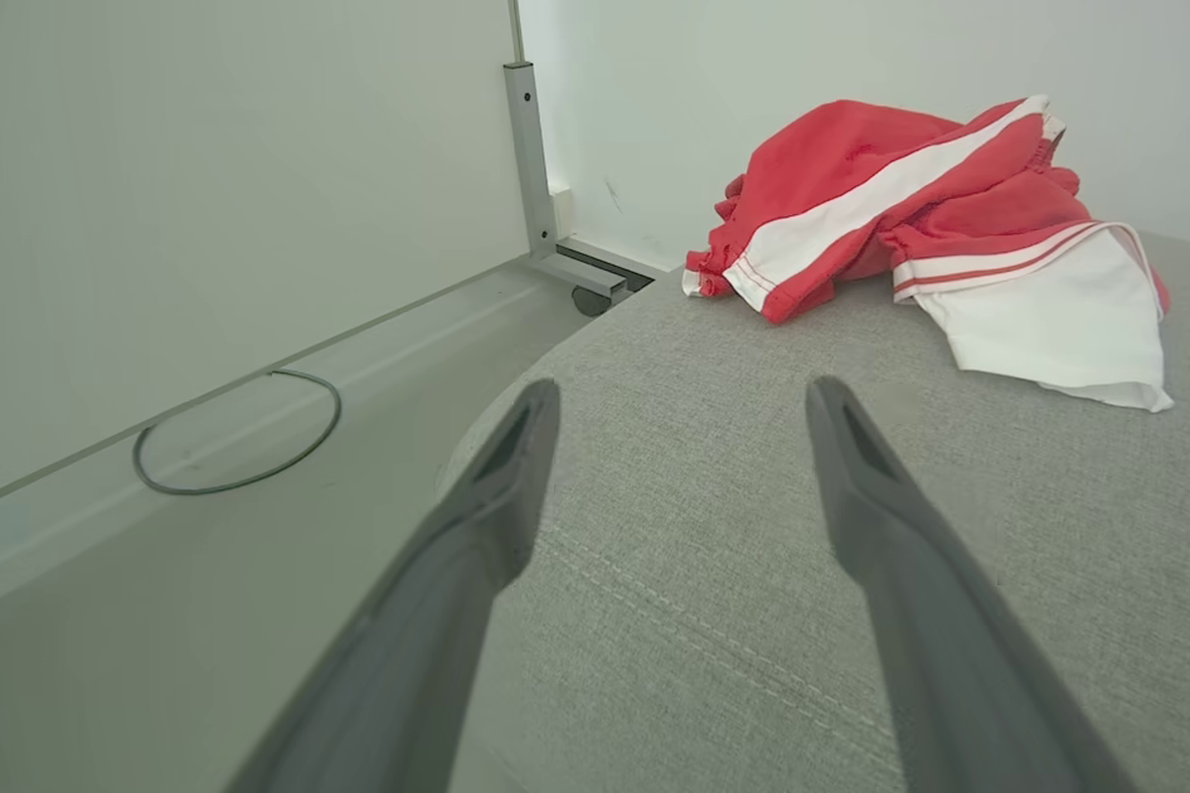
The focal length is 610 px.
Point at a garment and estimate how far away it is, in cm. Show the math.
Pixel: (923, 198)
Edges: (747, 171), (1149, 267)
Span in the image = √((1149 - 747)² + (267 - 171)²) = 413 px
Real span ≈ 22.6 cm
Distance = focal length × real span / span in the image = 610 × 22.6 / 413 = 33.4 cm
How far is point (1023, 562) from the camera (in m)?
0.23
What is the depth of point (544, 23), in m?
0.93
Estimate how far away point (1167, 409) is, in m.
0.27
